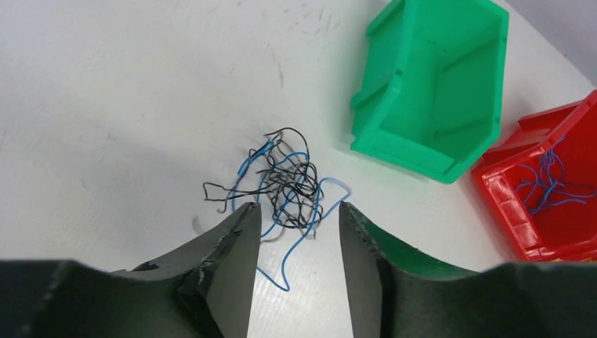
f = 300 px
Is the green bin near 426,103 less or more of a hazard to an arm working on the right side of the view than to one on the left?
more
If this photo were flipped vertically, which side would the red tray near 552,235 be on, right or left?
right
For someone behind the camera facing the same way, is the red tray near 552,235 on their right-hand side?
yes
